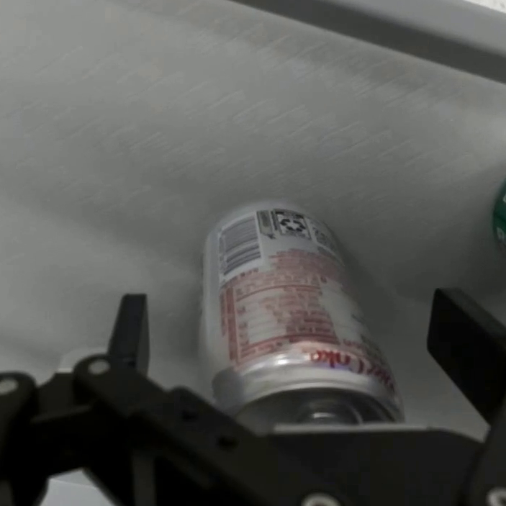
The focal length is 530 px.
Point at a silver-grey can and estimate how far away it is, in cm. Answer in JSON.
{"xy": [282, 296], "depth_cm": 15.6}
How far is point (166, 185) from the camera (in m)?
0.212
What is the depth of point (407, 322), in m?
0.241
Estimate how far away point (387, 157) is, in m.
0.204
